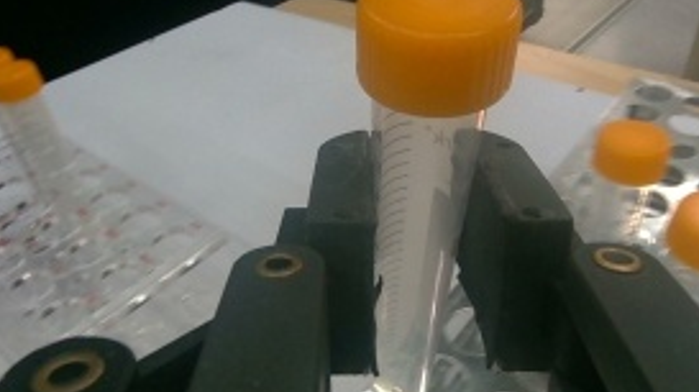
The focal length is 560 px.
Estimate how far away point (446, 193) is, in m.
0.079
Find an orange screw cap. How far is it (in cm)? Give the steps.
Location: (631, 157)
Edges: (598, 146), (665, 159)
Apparent size = sqrt((665 - 598)^2 + (159 - 146)^2) = 68 px
Physical size: about 1.9 cm
Depth = focal length * physical size / apparent size = 560 * 1.9 / 68 = 15.6 cm
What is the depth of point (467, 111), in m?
0.068
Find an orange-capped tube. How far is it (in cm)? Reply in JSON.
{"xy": [439, 11], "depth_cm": 6.2}
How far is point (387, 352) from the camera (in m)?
0.111
